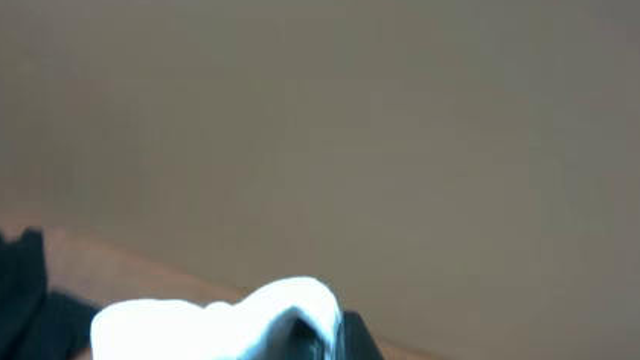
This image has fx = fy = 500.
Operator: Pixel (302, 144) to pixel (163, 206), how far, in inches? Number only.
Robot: 8.6
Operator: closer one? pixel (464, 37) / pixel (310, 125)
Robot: pixel (464, 37)
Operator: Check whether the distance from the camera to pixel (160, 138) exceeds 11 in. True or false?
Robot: True
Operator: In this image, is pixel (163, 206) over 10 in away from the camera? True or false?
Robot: True
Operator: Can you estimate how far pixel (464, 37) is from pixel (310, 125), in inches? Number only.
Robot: 7.7
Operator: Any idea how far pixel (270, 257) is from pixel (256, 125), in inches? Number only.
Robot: 8.0
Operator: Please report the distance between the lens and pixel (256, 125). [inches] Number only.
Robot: 22.9
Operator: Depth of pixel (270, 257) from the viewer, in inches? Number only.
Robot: 27.3
